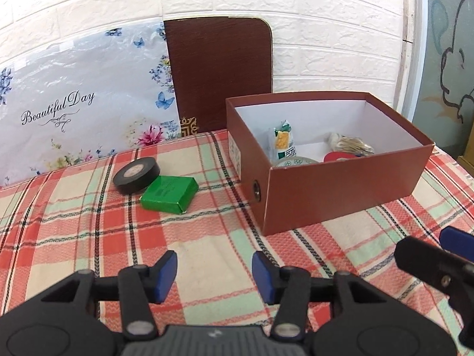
The small green box at [168, 193] less wide than 10 centimetres? Yes or no?
Yes
Which is nearer to us in this shot, the black tape roll or the brown box at [287, 198]? Answer in a sentence.
Depth-wise, of the black tape roll and the brown box at [287, 198], the nearer is the brown box.
Give me the range from the camera to the snack packet at [282, 142]. Answer in a sentence.
From where the picture was taken, the snack packet at [282, 142] is about 34 centimetres away.
